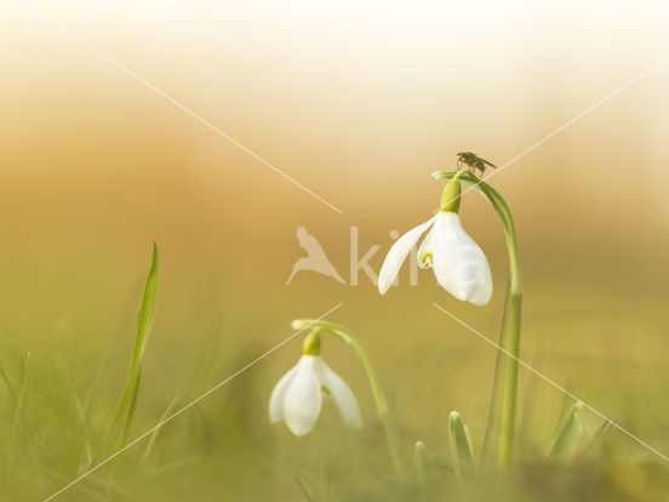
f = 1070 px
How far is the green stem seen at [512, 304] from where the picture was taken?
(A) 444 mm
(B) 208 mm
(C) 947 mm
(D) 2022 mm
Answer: B
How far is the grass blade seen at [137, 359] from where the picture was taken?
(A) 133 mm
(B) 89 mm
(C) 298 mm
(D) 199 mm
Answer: D
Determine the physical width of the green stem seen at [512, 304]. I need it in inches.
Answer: 0.1 in
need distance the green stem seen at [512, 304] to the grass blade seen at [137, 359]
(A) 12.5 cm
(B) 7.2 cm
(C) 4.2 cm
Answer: B
